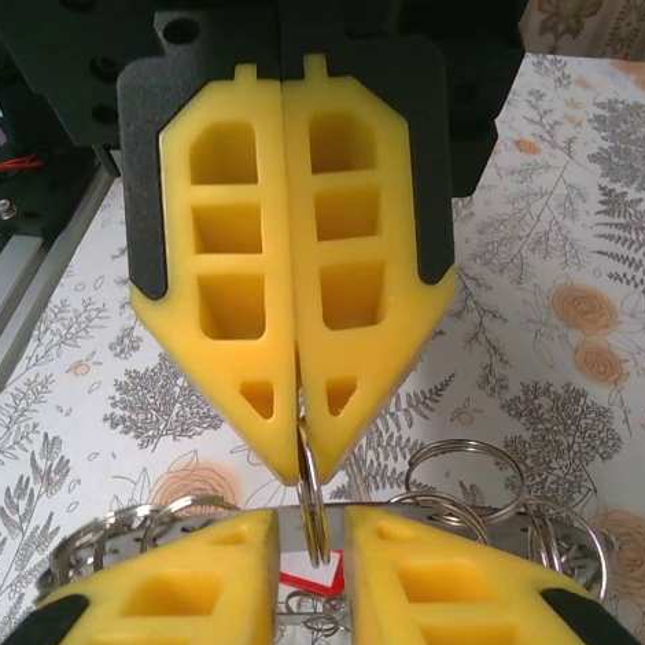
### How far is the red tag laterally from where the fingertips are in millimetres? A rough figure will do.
5 millimetres left

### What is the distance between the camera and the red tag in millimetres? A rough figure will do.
222 millimetres

